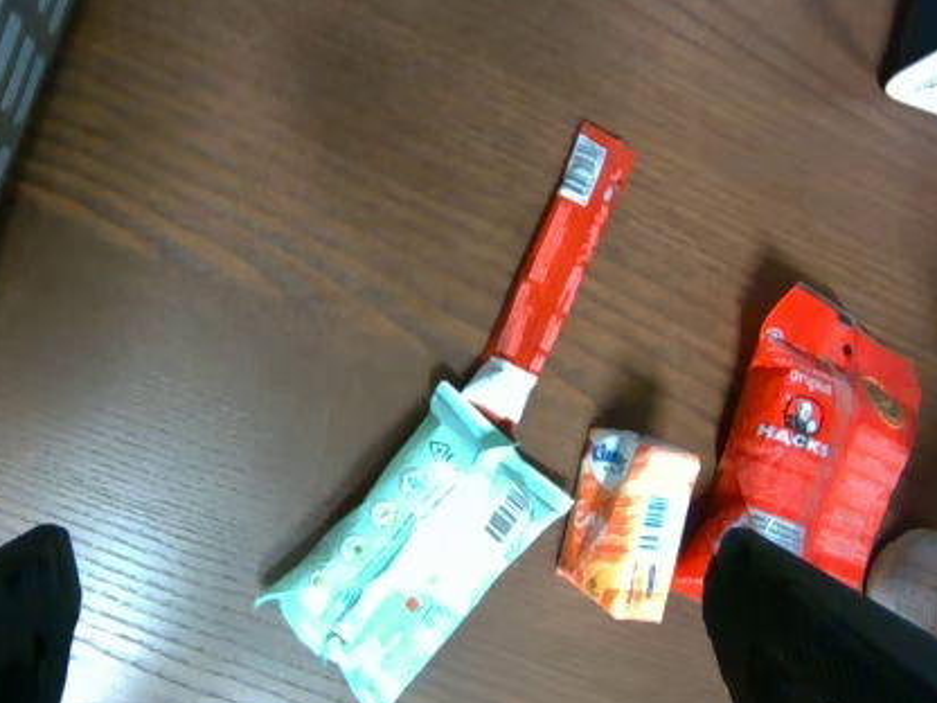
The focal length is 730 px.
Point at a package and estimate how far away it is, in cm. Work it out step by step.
Pixel: (823, 429)
Edges: (731, 435), (891, 492)
Apparent size = sqrt((891 - 731)**2 + (492 - 435)**2) = 170 px
True size ~ 8.5 cm
Depth = focal length * true size / apparent size = 730 * 8.5 / 170 = 36.5 cm
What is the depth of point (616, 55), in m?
0.36
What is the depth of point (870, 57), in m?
0.38
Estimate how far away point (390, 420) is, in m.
0.34
